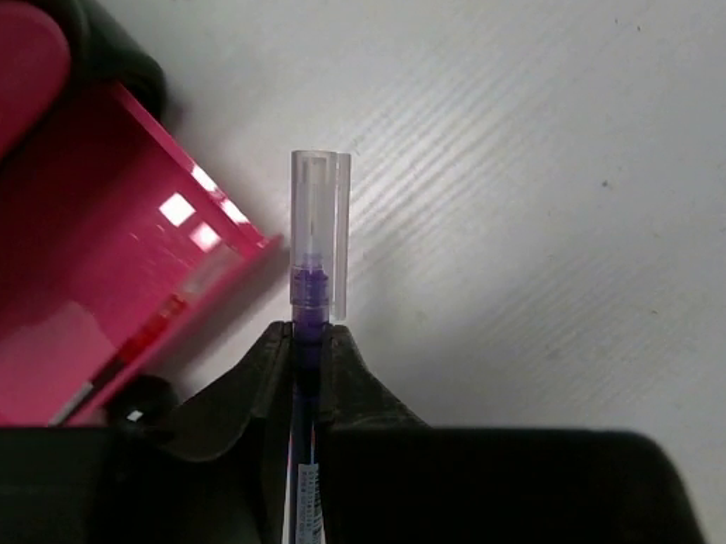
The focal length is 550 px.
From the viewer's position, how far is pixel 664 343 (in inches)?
8.62

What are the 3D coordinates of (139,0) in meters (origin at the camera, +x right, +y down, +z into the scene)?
(-0.098, -0.120, 0.237)

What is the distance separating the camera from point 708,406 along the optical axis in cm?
21.7

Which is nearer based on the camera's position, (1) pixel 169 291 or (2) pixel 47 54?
(2) pixel 47 54

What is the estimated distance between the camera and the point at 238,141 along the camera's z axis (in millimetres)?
233

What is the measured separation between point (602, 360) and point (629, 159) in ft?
0.260

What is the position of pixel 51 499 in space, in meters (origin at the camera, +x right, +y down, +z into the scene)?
(-0.023, 0.017, 0.039)

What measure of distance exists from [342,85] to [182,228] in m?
0.090

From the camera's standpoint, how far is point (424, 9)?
227mm

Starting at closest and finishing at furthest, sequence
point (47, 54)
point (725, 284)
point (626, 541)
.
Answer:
1. point (626, 541)
2. point (47, 54)
3. point (725, 284)

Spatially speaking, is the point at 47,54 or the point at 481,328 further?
the point at 481,328

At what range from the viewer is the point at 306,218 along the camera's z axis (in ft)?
0.471

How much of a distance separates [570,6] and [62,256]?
0.233m

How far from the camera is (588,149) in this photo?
222 mm

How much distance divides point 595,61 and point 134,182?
19.3cm

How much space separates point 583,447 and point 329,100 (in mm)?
214

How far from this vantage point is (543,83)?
223 millimetres

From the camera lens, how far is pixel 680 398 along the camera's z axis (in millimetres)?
218

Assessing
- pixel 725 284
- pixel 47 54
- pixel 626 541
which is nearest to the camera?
pixel 626 541

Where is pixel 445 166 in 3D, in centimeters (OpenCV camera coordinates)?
(3.3, -4.3, 22.6)

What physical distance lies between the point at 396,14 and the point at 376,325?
0.128 m

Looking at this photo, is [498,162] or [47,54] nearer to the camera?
[47,54]

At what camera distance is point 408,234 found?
227 mm
